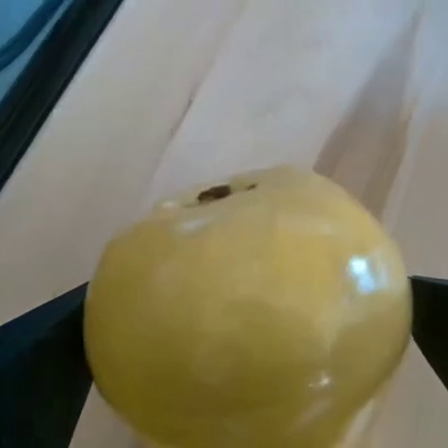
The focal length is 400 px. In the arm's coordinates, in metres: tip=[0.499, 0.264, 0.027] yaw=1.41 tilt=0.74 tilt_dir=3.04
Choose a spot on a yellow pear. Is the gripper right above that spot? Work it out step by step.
Yellow pear: pixel (244, 305)
Spot straight below the gripper: (259, 294)
Error right in the picture ≈ -0.004 m
Error up in the picture ≈ -0.010 m
Picture right, in the arm's axes = (cos(yaw), sin(yaw)) = (cos(1.41), sin(1.41)) = (0.160, 0.987)
Picture up, in the arm's axes = (-sin(yaw), cos(yaw)) = (-0.987, 0.160)
Move = error right · picture right + error up · picture up = -0.004 · (0.160, 0.987) + (-0.010) · (-0.987, 0.160) = (0.009, -0.006) m
New position = tip + move = (0.499, 0.264) + (0.009, -0.006) = (0.508, 0.258) m
Distance to move = √(0.009² + (-0.006)²) = 0.011 m
Lined up (within 0.02 m)? 0.011 < 0.02, so yes
